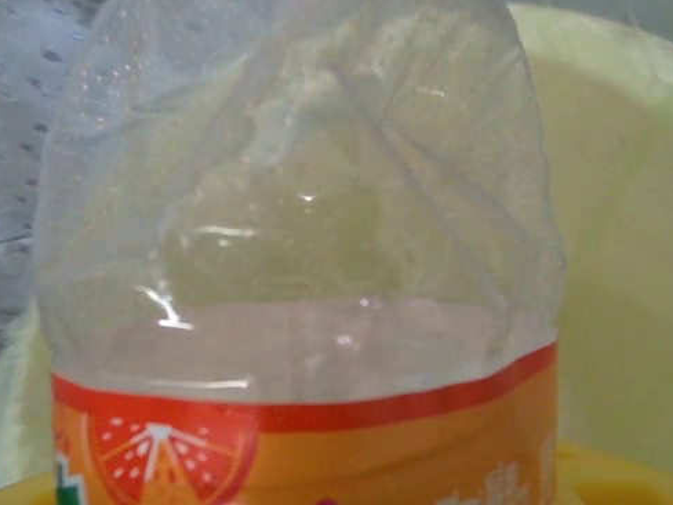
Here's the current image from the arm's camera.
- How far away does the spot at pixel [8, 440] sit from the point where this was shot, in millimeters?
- 169 millimeters
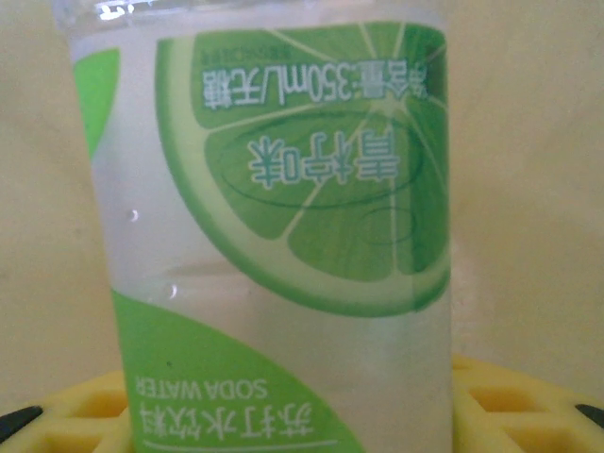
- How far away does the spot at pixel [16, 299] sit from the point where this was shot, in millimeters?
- 128 millimeters
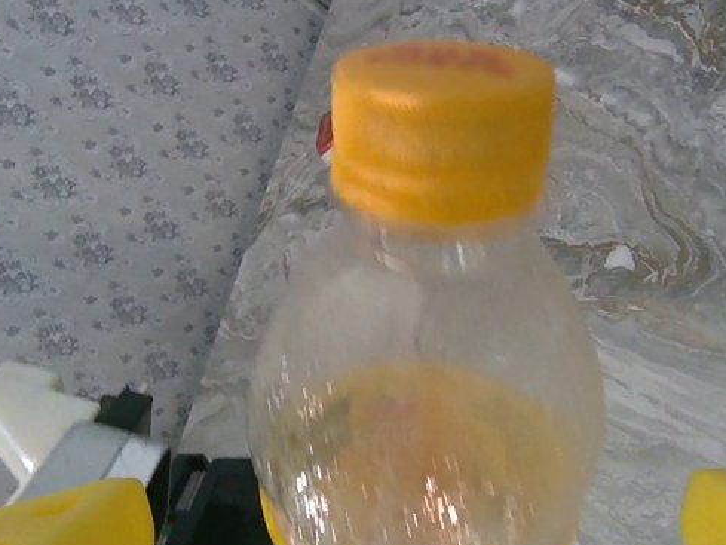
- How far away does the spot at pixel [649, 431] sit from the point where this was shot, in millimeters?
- 327 millimeters
